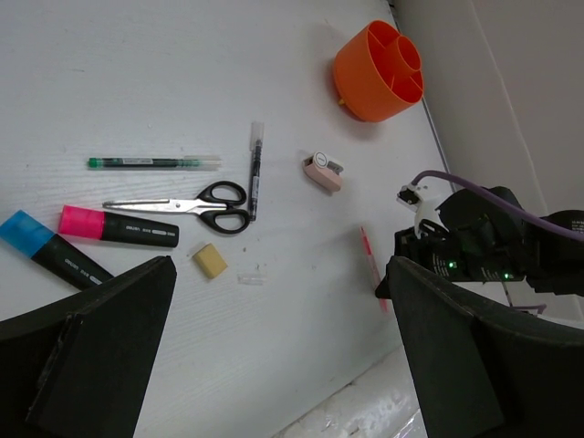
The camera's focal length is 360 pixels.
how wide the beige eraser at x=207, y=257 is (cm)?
Looks like 3.1 cm.
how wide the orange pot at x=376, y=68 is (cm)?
Looks like 14.5 cm.
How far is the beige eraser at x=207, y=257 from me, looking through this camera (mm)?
About 380 mm.
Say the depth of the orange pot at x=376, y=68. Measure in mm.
About 532 mm from the camera.
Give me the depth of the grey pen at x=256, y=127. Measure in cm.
Estimated at 48.2 cm.
